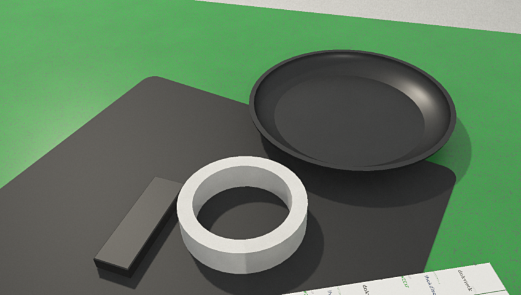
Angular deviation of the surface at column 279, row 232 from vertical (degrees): 90 deg
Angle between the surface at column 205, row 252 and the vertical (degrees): 0 deg
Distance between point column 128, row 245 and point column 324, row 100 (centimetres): 24 cm
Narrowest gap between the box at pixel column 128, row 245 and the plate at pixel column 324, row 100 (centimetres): 8 cm
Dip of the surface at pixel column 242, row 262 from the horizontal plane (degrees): 90 deg
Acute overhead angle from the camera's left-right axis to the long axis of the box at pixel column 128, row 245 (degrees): 70 deg
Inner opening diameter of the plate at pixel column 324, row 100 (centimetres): 18 cm
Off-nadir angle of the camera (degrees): 49 deg
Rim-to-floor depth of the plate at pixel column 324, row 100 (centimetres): 2 cm
